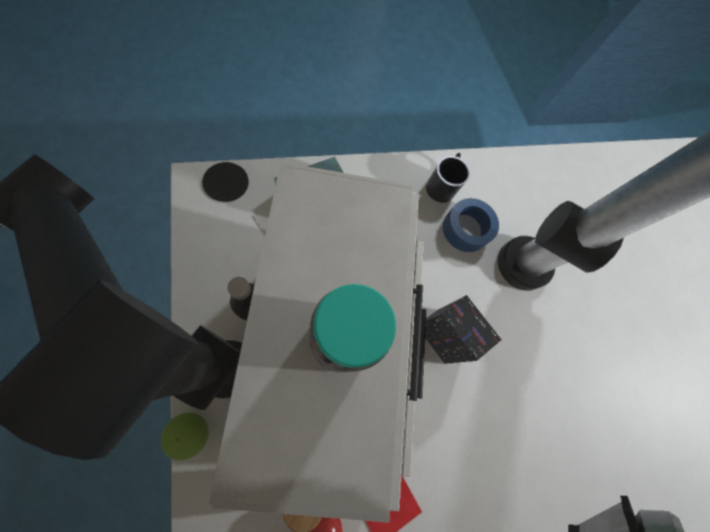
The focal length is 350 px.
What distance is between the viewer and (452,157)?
798 millimetres

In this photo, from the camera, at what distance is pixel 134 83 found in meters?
1.819

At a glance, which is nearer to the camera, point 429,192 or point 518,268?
point 518,268

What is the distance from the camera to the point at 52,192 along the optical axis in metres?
0.414

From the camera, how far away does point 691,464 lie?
2.428ft

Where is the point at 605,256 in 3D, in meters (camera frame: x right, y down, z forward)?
(0.438, -0.016, 0.616)

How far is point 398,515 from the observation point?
63.9cm

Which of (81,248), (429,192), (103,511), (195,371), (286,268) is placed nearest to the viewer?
(81,248)

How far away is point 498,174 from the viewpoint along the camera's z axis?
2.944 feet

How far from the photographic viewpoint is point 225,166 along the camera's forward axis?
799 millimetres

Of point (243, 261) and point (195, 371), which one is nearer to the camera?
point (195, 371)

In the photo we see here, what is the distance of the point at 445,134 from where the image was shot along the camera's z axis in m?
1.985

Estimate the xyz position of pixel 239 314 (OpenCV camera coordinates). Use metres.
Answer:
(-0.187, 0.078, 0.569)

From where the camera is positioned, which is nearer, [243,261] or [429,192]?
[243,261]

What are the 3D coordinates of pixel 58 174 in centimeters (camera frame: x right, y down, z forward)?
(-36.3, -11.2, 43.0)

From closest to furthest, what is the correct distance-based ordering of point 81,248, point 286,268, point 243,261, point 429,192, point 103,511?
1. point 81,248
2. point 286,268
3. point 243,261
4. point 429,192
5. point 103,511

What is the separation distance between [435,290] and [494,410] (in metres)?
0.270

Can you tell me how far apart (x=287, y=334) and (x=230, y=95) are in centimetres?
186.4

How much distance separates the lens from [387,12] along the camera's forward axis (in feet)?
7.249

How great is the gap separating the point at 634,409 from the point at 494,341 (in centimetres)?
43.1

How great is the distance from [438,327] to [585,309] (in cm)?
41.2

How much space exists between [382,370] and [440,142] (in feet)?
5.953

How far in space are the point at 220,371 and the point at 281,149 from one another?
155.5 centimetres
